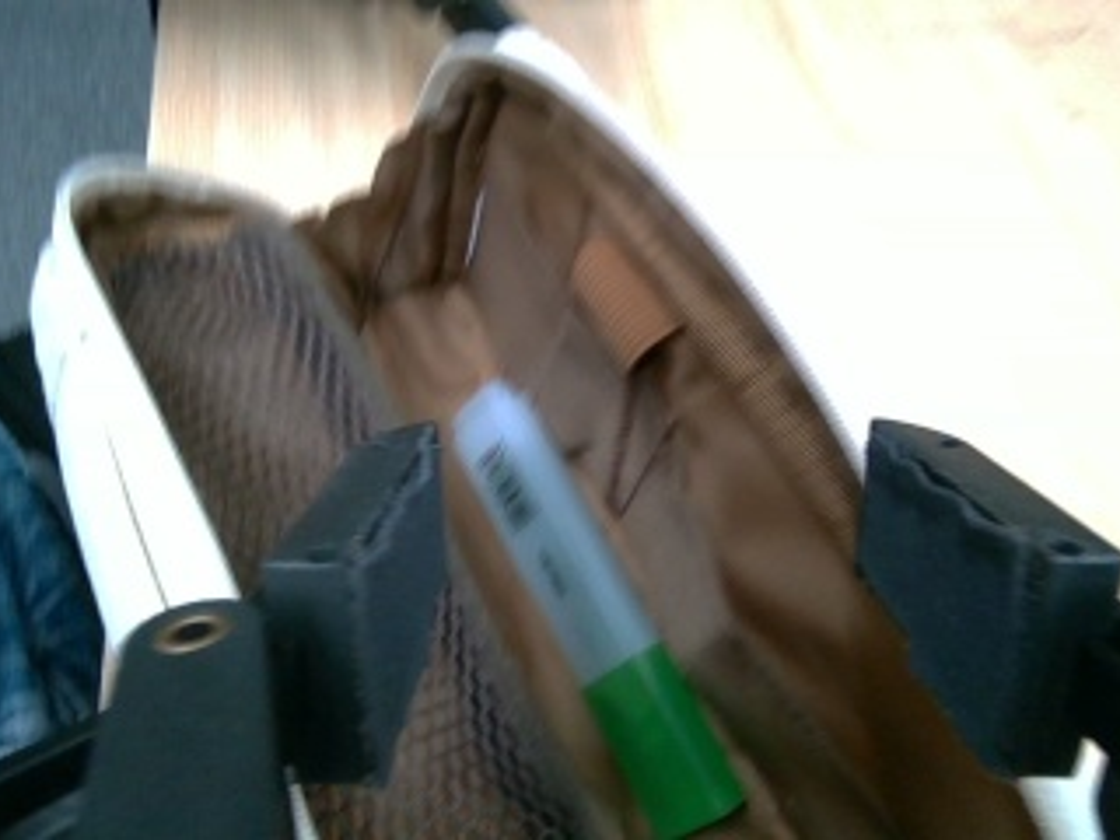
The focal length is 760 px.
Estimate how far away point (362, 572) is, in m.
0.067
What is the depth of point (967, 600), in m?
0.076
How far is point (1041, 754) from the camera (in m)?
0.071
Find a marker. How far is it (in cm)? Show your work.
Location: (582, 607)
Opposite edges: (553, 629), (628, 590)
Size in pixels = sqrt((628 - 553)**2 + (629 - 590)**2) = 85 px
Real size ~ 2.1 cm
Depth = focal length * real size / size in pixels = 760 * 2.1 / 85 = 18.8 cm
